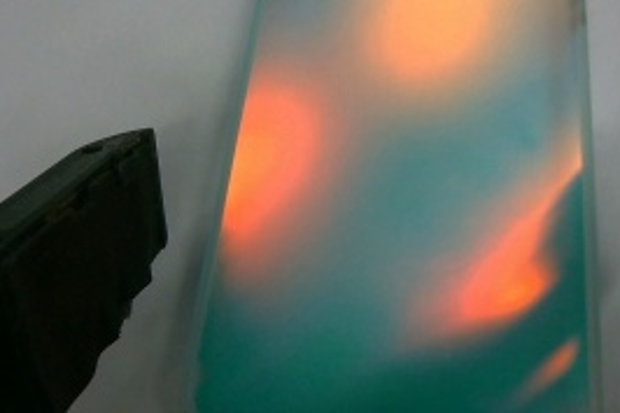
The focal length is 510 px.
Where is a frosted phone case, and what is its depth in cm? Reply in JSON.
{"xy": [397, 302], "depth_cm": 8.7}
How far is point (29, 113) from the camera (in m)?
0.115
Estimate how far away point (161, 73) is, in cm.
11.9
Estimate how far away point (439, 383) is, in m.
0.083
